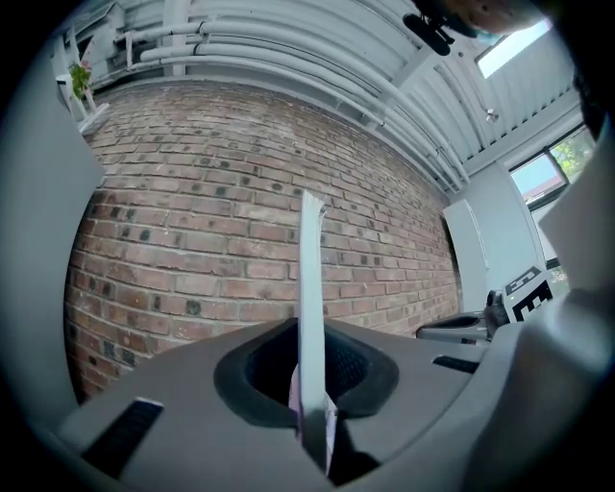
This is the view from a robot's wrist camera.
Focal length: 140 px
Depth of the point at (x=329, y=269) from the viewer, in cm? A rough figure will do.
48
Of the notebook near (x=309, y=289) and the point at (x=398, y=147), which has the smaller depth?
notebook near (x=309, y=289)
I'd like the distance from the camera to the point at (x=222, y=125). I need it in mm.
481
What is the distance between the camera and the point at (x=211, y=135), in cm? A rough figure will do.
45
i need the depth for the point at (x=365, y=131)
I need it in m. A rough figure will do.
1.04
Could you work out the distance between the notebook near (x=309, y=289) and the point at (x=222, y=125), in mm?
782
